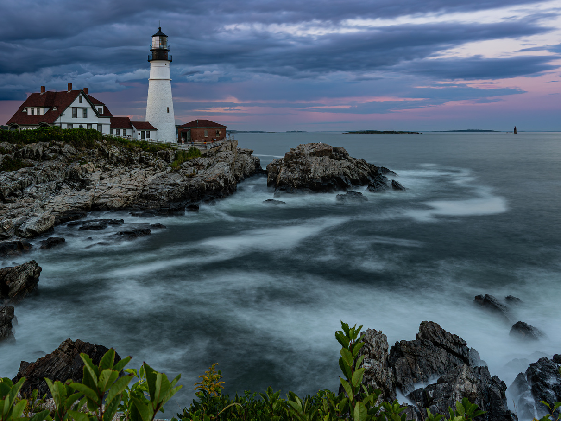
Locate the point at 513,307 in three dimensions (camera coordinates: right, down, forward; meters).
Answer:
(8.74, 3.66, 15.61)

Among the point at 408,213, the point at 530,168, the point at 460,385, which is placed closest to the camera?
the point at 460,385

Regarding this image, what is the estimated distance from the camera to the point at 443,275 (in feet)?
64.2

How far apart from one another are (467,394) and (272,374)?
5201 mm

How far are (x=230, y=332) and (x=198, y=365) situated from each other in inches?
84.3

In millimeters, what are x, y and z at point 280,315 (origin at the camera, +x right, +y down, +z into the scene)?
(-48, 4034, 15009)

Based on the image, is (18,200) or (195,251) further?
(18,200)

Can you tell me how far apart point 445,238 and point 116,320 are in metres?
21.0

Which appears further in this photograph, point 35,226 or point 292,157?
point 292,157

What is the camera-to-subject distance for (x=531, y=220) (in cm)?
3142

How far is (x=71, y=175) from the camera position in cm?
3481

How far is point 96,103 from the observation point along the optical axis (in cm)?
5752

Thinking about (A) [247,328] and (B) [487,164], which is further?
(B) [487,164]

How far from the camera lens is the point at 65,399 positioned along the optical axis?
2.24 meters

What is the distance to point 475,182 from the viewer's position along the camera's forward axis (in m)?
51.9

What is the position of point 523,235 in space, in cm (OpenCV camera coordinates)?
(1593, 162, 2707)

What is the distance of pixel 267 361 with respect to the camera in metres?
12.1

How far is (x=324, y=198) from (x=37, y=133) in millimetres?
31970

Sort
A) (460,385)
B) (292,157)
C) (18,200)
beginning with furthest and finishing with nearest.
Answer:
1. (292,157)
2. (18,200)
3. (460,385)

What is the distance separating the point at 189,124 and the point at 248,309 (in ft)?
220

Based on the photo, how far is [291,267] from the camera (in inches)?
801

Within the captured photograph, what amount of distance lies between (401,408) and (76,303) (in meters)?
15.1

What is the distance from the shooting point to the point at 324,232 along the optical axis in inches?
1091
